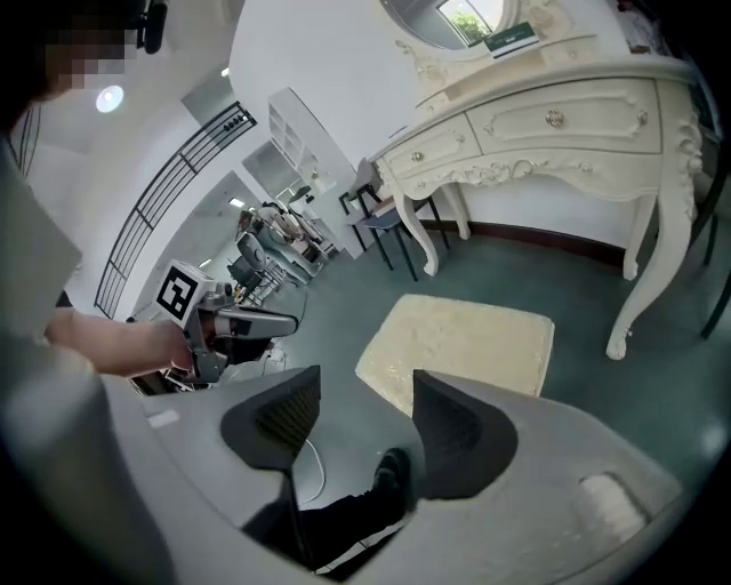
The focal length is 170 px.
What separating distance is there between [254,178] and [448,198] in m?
3.264

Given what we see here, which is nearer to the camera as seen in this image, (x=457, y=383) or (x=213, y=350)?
(x=457, y=383)

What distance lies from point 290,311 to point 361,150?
1855 millimetres

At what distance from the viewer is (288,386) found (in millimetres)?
67

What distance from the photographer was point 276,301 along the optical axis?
2.661 m

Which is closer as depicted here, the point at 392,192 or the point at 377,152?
the point at 377,152

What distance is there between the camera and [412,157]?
1.527 feet

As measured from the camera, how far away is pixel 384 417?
0.647 meters

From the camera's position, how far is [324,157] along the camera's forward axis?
1.358 metres

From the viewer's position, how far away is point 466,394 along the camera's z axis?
0.060 metres

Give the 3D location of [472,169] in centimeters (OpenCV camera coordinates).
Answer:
(28.6, -32.6, 37.0)

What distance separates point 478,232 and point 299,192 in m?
2.633

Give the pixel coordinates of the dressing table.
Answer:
(549, 126)

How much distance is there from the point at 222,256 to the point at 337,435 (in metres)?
5.077

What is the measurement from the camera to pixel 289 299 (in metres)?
2.281

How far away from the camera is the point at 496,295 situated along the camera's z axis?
0.698m

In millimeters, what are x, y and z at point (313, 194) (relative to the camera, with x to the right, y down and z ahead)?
(-834, -1499, 2462)

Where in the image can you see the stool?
(463,343)

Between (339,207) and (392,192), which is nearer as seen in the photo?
(392,192)
